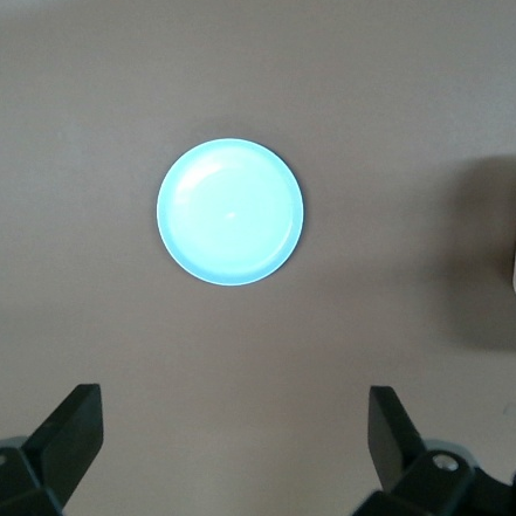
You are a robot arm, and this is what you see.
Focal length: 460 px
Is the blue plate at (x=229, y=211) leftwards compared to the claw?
yep
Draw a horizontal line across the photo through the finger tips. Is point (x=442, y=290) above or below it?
above
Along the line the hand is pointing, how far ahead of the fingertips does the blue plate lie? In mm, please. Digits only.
425
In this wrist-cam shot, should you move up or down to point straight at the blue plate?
up
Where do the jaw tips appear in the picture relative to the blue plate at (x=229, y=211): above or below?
below
